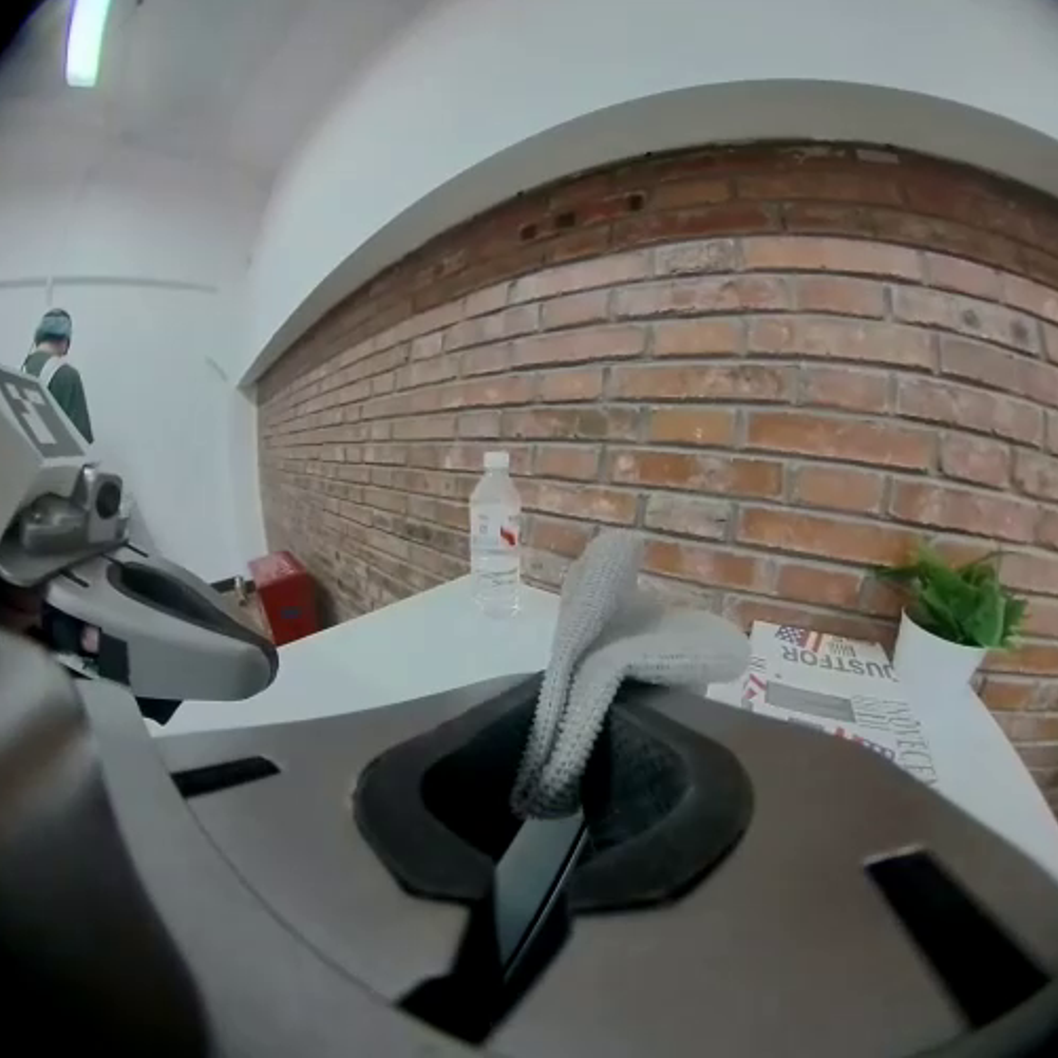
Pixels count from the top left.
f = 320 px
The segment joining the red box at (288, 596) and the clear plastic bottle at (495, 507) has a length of 1.147 m.
